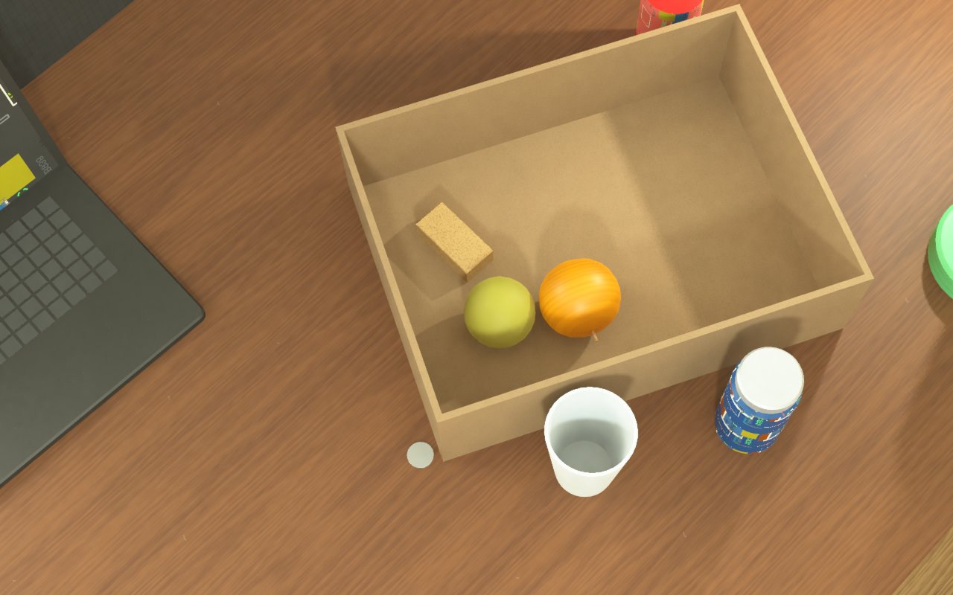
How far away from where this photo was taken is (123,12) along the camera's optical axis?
1.49 metres

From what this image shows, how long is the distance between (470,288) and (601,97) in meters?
0.23

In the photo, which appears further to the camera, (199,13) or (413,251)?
(199,13)

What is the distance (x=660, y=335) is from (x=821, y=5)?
1.358 ft

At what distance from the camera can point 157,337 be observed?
1333mm

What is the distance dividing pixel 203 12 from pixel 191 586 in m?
0.60

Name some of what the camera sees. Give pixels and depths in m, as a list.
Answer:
- cup (590,439): 1.289 m
- jar (759,400): 1.172 m

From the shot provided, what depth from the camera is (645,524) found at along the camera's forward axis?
4.157 feet

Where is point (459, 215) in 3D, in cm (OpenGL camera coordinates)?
(-1.6, 8.1, -138.5)

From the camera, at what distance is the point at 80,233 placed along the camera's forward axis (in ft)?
4.51

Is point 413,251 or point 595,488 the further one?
point 413,251

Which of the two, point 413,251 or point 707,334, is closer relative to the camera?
point 707,334

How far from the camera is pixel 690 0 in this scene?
1321 mm

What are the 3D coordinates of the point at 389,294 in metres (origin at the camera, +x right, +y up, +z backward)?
(-0.081, 0.002, -1.299)

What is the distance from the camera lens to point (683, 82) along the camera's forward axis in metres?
1.43

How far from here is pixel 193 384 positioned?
1.33 meters

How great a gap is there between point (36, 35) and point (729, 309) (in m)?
0.74

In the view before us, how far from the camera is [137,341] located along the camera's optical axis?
133.1cm
